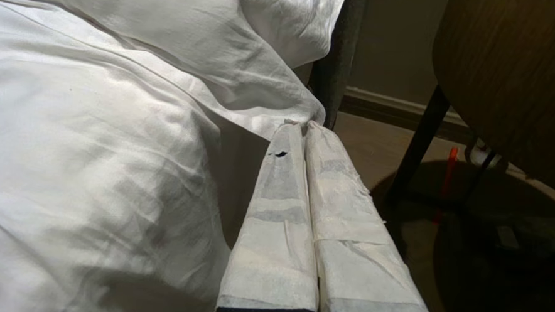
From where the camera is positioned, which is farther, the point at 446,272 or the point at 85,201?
the point at 446,272

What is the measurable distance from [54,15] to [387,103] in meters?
0.931

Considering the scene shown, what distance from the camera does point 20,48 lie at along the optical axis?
0.270 m

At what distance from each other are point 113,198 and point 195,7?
13.5 cm

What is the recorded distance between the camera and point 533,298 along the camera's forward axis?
2.620ft

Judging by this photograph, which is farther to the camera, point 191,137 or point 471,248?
point 471,248

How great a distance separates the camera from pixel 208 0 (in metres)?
0.270

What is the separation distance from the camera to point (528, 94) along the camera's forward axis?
37.0 centimetres

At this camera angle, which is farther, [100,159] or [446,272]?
[446,272]

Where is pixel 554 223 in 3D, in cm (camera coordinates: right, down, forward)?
(59.2, 14.6, 89.0)

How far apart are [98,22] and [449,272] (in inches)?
32.53

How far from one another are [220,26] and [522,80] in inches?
10.80

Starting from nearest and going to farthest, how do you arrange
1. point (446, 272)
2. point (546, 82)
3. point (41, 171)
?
point (41, 171) < point (546, 82) < point (446, 272)

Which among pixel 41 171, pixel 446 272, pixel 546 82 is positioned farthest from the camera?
pixel 446 272

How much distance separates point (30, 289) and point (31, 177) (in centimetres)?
6.0

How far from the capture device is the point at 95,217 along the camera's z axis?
0.220 metres

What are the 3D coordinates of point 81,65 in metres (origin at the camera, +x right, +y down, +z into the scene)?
(-0.131, -0.060, 0.267)

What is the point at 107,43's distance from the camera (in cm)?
28.1

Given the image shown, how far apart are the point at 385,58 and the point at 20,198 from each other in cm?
92.0

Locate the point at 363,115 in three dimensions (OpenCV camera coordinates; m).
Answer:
(0.237, -0.114, 1.148)

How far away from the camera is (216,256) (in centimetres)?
35.8

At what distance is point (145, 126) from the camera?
0.257 metres

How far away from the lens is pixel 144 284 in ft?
0.815
